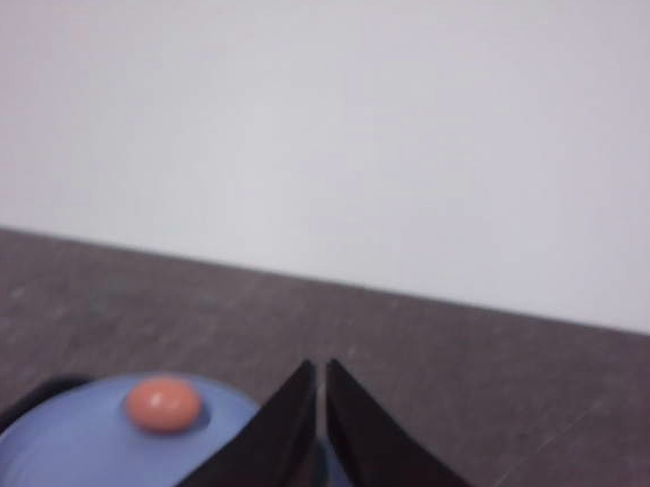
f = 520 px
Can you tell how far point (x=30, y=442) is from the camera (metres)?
around 0.382 metres

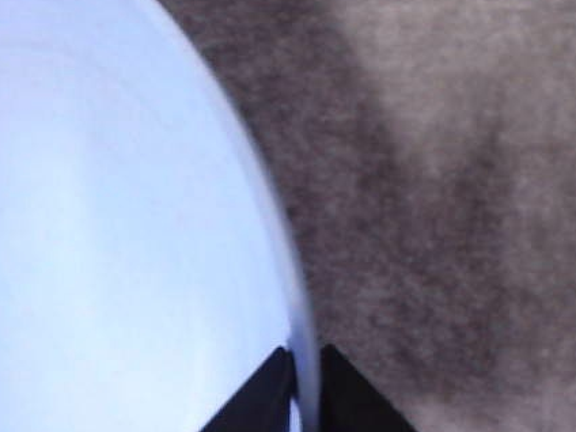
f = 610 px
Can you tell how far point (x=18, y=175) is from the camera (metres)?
around 0.165 metres

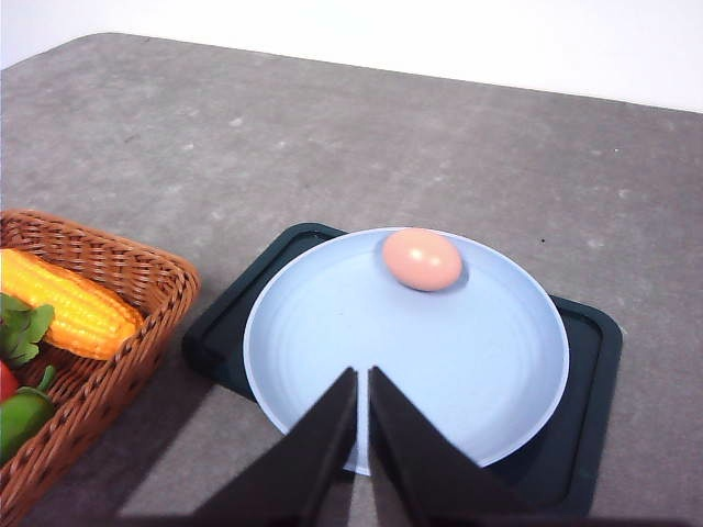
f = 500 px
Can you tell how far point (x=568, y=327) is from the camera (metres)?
around 0.345 metres

